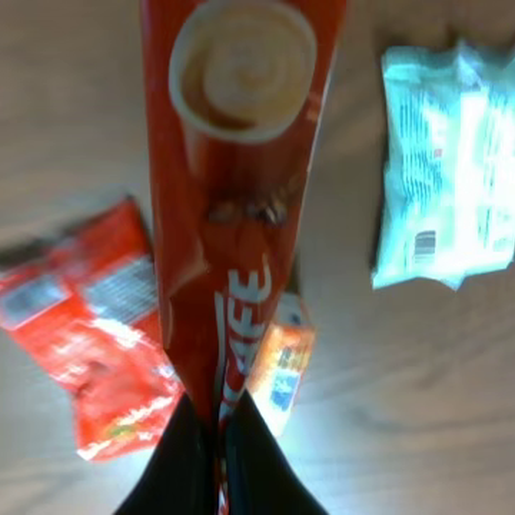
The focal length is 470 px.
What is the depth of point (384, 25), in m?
0.25
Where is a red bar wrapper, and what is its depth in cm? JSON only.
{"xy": [70, 301], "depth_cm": 26.6}
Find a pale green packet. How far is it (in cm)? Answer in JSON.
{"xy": [461, 92], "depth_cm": 23.8}
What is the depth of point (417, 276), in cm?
28.8
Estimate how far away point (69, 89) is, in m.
0.26
